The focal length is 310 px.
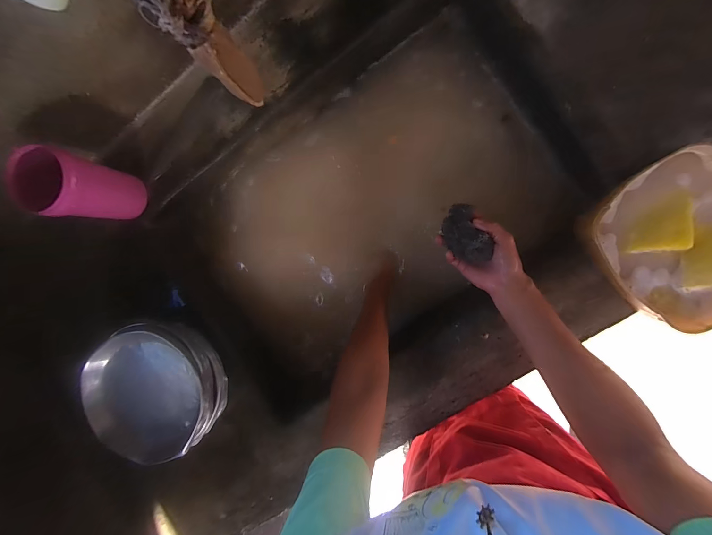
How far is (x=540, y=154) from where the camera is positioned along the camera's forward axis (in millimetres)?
504

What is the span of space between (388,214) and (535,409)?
0.458 meters

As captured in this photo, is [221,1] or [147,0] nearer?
[147,0]

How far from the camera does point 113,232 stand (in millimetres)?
525

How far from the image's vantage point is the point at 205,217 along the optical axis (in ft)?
2.023

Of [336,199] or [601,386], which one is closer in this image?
[601,386]

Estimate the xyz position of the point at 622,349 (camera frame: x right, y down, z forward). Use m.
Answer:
(1.267, 0.388, 1.489)

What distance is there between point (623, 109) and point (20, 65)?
0.773 metres

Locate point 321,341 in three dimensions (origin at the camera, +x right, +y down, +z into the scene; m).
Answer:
(-0.066, 0.142, 0.600)

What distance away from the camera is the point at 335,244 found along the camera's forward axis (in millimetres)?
614

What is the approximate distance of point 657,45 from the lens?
1.365 feet

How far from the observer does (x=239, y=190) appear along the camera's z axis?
1.889ft

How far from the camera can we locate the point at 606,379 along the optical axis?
34.2 cm

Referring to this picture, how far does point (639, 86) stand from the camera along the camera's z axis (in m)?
0.425

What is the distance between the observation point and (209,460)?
568mm

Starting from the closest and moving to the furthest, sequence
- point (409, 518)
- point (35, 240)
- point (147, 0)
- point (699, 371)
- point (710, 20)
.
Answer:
point (147, 0), point (409, 518), point (710, 20), point (35, 240), point (699, 371)

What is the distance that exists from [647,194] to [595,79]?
17.9 cm

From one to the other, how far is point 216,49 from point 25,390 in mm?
839

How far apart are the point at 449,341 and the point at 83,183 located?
0.570 m

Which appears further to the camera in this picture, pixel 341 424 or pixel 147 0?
pixel 341 424

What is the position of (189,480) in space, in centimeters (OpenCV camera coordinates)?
(-30.8, 39.5, 57.9)

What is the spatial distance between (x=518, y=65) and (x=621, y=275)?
328 millimetres

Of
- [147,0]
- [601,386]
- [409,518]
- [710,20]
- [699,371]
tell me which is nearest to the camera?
[147,0]
